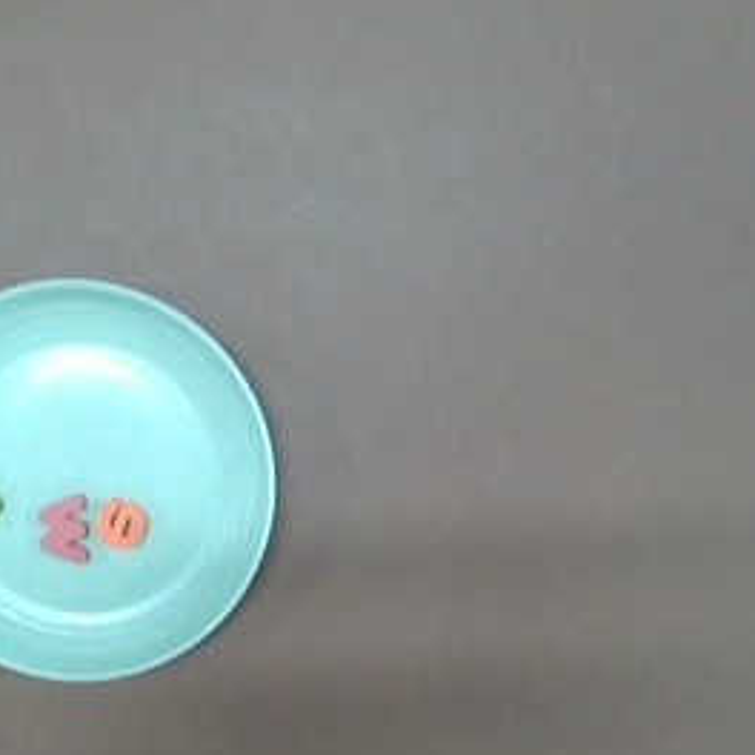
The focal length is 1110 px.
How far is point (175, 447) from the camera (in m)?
0.56
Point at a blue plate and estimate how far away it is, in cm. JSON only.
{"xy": [78, 481], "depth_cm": 56.5}
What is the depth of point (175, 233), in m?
0.55
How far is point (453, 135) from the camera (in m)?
0.53
